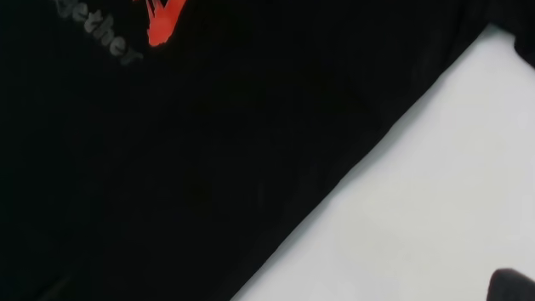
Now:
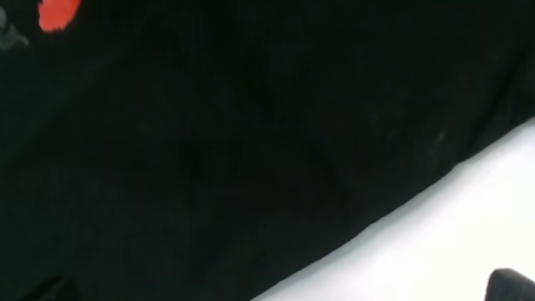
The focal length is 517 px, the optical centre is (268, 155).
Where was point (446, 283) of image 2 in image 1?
[424, 147]
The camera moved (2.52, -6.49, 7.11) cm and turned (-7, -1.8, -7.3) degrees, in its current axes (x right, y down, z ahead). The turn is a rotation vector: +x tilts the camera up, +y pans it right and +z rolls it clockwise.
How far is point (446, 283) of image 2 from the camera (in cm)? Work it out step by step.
In image 1: (424, 147)
Lens distortion: small
Corrected for the turn = (424, 147) rotated by (7, 1.8, 7.3) degrees = (447, 105)
Disparity in y = 105 − 283 = -178 px
Pixels from centre = 105 − 155 = -50 px
Depth = (focal length × move down − pixels from centre × move ahead) / disparity = (517 × (-6.49) − (-50) × 7.11) / (-178) = (-3355.33 − (-355.5)) / (-178) = -2999.83 / (-178) = 16.9 cm
